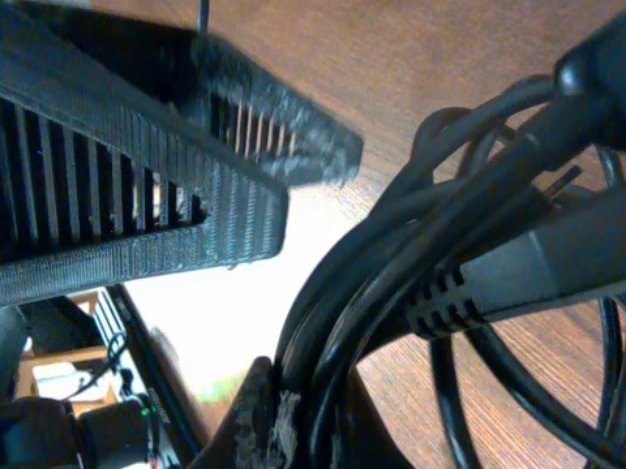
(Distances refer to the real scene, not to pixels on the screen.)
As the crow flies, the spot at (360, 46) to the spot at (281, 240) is 9.3 inches.
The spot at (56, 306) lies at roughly 54.2 inches from the camera.
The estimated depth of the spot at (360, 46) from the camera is 11.0 inches.
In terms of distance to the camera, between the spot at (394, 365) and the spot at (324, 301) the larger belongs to the spot at (394, 365).
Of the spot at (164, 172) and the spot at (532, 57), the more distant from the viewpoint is the spot at (532, 57).
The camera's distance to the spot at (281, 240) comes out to 3.3 inches.
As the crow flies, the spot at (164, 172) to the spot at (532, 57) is 7.8 inches.
